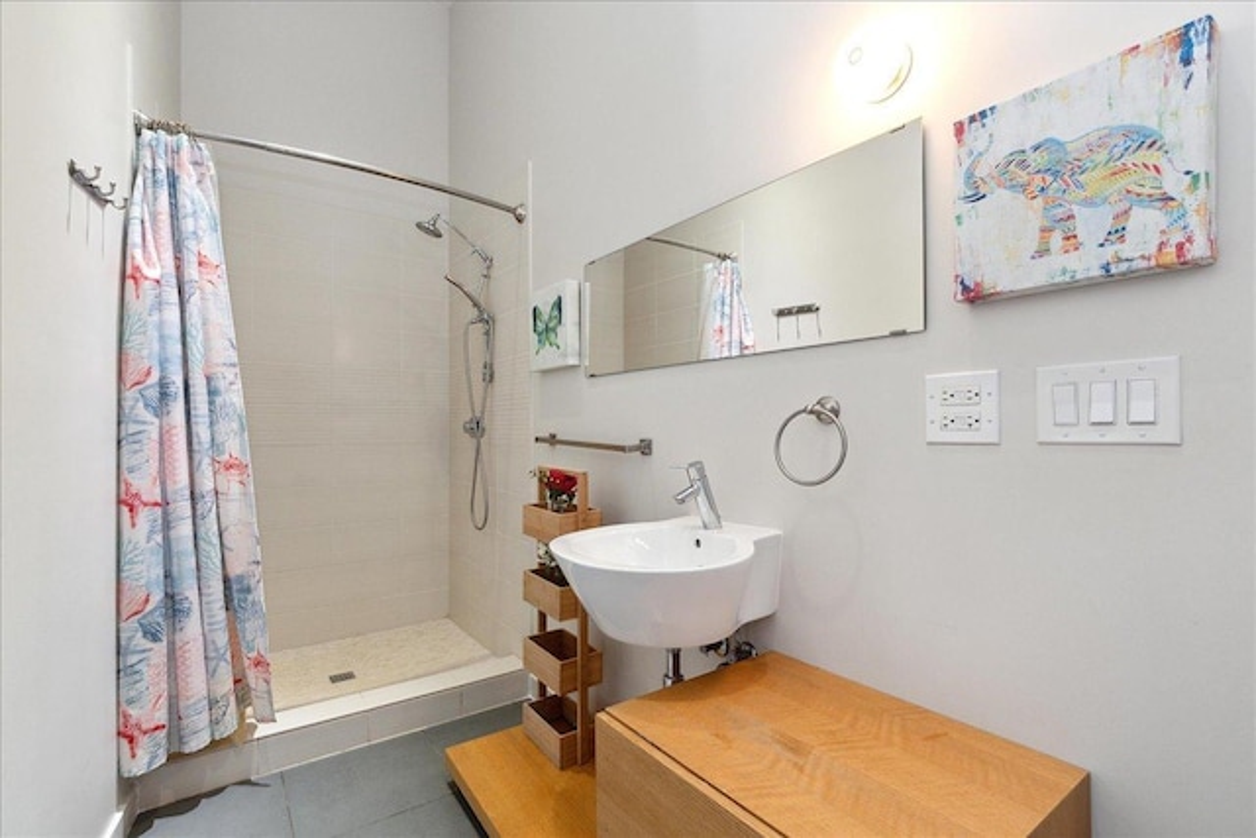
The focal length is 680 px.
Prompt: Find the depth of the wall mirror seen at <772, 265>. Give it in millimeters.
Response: 1538

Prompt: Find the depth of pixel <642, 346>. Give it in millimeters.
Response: 1895

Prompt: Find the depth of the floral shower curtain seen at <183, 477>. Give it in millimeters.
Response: 1796

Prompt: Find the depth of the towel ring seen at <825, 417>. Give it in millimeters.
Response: 1409

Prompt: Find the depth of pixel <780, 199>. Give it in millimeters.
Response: 1510

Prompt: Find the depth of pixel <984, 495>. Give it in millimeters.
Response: 1205

